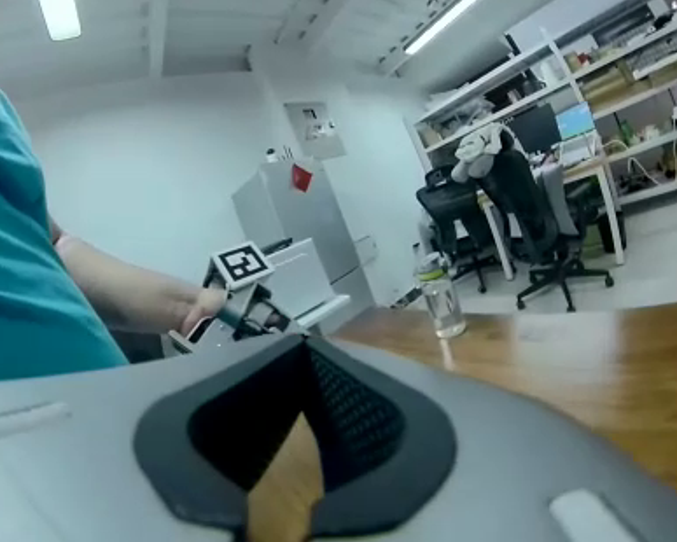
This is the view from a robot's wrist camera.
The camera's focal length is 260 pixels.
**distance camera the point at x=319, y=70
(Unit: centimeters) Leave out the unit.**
319.8

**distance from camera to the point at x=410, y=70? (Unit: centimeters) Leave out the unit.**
413.0

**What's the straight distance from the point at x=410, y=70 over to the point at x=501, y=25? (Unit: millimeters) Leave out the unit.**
1880

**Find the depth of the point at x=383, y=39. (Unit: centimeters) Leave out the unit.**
328.0

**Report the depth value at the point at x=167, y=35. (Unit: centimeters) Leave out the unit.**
180.0

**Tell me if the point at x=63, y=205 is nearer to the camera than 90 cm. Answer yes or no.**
No.

